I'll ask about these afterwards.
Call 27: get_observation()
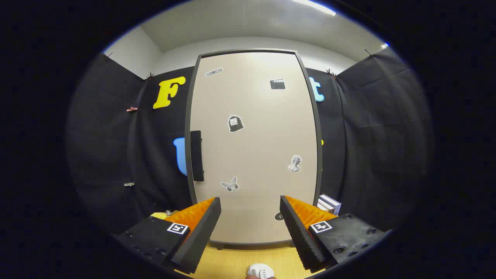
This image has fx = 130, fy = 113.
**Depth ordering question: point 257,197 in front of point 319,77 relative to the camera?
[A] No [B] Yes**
B

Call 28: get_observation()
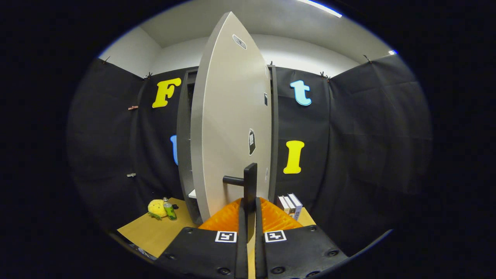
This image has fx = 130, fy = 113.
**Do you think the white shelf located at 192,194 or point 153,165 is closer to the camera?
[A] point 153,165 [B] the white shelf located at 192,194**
B

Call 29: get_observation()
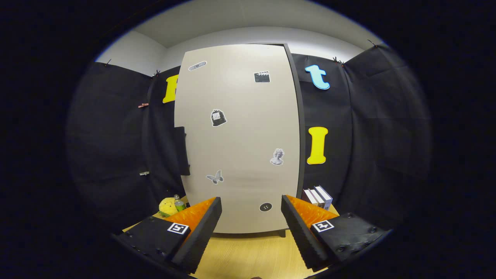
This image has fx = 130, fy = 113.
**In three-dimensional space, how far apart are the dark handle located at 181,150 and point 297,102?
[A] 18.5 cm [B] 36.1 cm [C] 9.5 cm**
B

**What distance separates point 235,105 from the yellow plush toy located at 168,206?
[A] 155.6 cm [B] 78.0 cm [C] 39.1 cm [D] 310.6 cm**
B

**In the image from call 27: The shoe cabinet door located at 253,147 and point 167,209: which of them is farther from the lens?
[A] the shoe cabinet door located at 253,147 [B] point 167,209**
B

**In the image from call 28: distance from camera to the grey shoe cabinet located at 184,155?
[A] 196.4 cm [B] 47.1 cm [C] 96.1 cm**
B

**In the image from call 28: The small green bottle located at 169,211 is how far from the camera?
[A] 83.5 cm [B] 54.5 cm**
B

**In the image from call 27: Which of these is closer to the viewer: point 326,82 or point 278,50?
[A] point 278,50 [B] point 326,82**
A

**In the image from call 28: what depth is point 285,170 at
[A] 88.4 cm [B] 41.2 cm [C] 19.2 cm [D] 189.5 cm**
A

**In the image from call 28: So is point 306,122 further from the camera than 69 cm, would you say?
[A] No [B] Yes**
B

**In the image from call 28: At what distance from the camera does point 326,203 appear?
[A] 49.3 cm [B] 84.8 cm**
B

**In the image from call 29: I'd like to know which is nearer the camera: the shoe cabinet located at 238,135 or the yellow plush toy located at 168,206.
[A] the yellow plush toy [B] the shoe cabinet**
B

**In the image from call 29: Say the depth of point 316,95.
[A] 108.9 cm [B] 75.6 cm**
B

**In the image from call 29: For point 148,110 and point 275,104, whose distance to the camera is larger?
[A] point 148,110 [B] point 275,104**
A

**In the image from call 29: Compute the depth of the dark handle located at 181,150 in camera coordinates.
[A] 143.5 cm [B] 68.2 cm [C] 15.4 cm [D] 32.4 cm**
D

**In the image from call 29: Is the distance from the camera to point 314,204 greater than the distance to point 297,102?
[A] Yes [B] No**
A

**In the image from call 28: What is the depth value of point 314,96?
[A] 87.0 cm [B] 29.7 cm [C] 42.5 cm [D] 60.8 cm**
A

